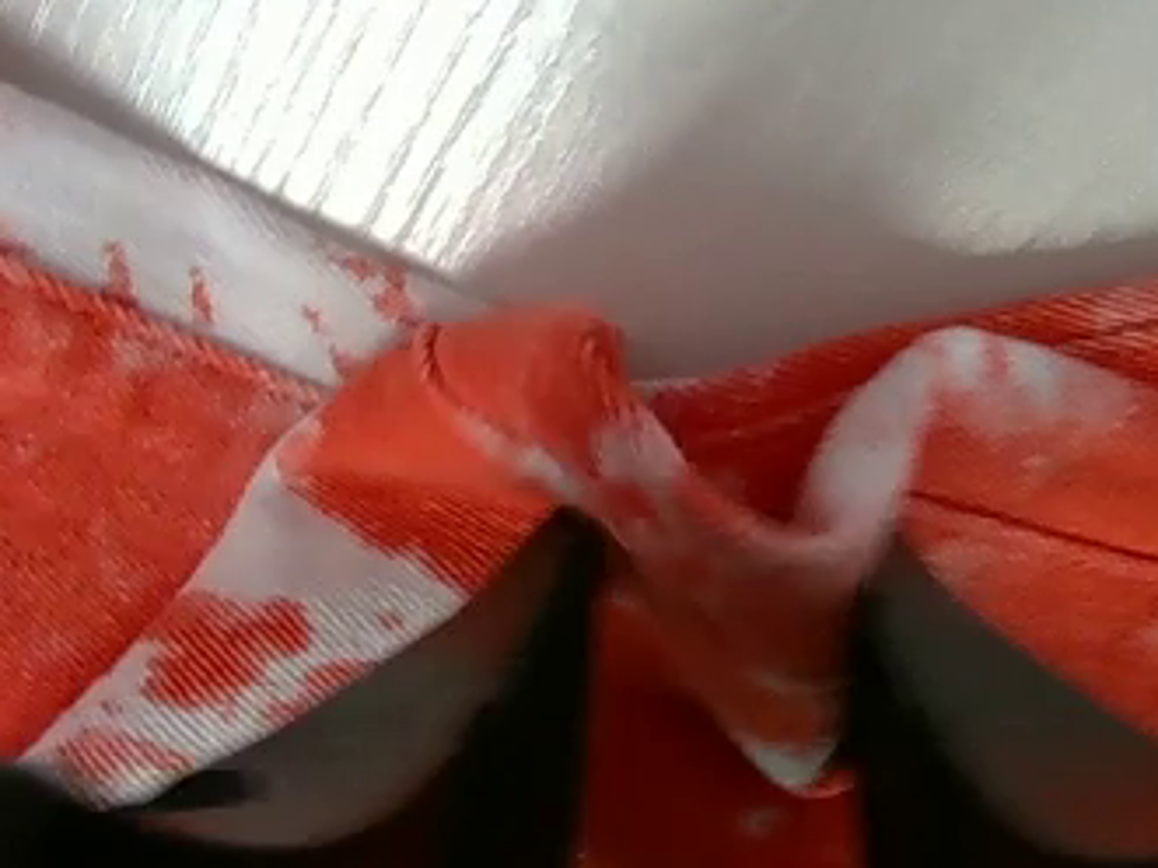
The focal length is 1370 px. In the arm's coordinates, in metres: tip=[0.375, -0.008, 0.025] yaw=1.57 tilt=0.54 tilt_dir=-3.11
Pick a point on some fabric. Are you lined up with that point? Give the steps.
Fabric: pixel (5, 439)
Going straight down, the gripper lands at: (704, 527)
Error right in the picture ~ -0.077 m
Error up in the picture ~ 0.010 m
Picture right, in the arm's axes = (cos(yaw), sin(yaw)) = (cos(1.57), sin(1.57)) = (0.001, 1.000)
Picture up, in the arm's axes = (-sin(yaw), cos(yaw)) = (-1.000, 0.001)
Move = error right * picture right + error up * picture up = -0.077 * (0.001, 1.000) + 0.010 * (-1.000, 0.001) = (-0.010, -0.077) m
Goal = tip + move = (0.375, -0.008) + (-0.010, -0.077) = (0.365, -0.085) m
Distance to move = sqrt((-0.010)**2 + (-0.077)**2) = 0.078 m
Lined up (within 0.02 m)? 0.078 >= 0.02, so no
